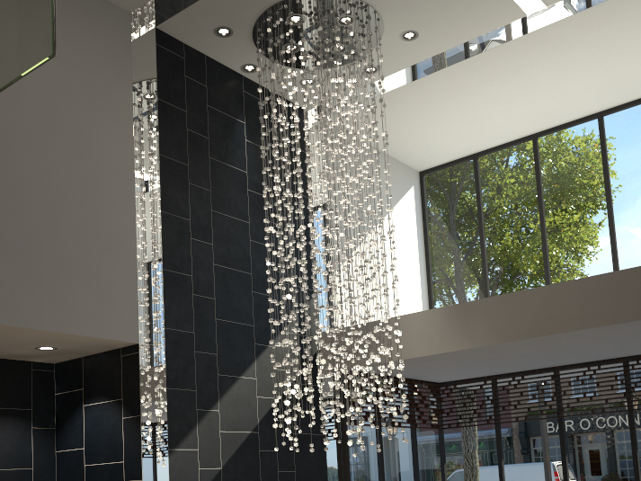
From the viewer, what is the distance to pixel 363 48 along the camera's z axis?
7.93m

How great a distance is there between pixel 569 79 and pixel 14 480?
7409 millimetres

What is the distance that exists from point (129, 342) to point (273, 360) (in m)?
1.31

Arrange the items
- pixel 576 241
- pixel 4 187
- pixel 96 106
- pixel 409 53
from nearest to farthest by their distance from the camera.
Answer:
pixel 4 187 < pixel 96 106 < pixel 409 53 < pixel 576 241

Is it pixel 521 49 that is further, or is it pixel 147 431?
pixel 521 49

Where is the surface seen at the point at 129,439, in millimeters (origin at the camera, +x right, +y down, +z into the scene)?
(-1699, 1740, 6668)

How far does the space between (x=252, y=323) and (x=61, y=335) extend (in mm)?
2233

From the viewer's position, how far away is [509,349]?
8.23m

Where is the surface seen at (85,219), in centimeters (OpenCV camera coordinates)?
(-199, -16, 673)

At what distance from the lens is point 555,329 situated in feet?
24.7

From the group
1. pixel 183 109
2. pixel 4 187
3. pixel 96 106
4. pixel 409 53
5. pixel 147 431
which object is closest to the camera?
pixel 4 187

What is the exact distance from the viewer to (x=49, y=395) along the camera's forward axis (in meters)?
7.43

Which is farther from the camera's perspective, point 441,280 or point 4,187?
point 441,280

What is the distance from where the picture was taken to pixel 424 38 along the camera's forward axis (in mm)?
8464

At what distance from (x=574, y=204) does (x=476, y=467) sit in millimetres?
3665

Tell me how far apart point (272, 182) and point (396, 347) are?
229cm

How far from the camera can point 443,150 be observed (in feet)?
36.4

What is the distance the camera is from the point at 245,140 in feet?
28.6

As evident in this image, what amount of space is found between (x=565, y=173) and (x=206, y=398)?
575 centimetres

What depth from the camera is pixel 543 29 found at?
8.43 metres

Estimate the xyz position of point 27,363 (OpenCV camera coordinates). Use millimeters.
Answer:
(-2805, 1169, 7337)

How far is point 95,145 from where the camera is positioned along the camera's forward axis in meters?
7.04
